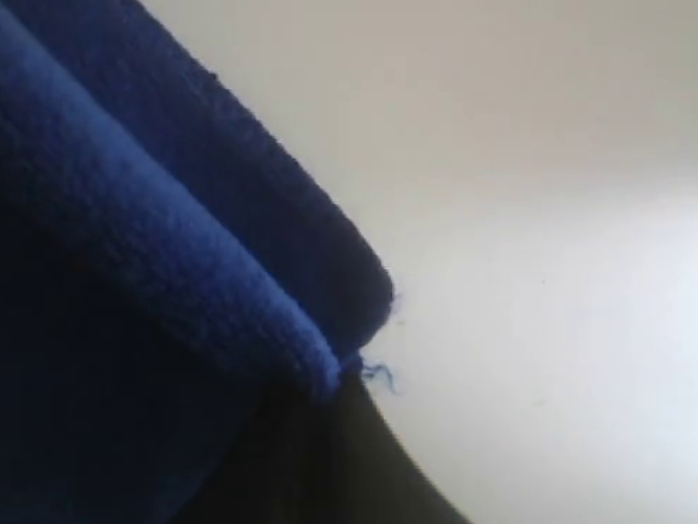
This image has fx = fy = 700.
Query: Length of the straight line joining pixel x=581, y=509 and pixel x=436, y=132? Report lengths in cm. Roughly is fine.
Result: approximately 12 centimeters
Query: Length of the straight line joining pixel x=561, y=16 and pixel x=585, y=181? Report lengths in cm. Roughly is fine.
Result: approximately 5 centimeters
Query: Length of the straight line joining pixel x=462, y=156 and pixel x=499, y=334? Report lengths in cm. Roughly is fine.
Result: approximately 5 centimeters
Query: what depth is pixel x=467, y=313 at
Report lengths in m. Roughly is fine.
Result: approximately 0.20 meters
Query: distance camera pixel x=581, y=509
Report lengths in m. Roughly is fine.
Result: approximately 0.22 meters
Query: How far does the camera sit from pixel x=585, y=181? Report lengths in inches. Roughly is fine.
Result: approximately 9 inches
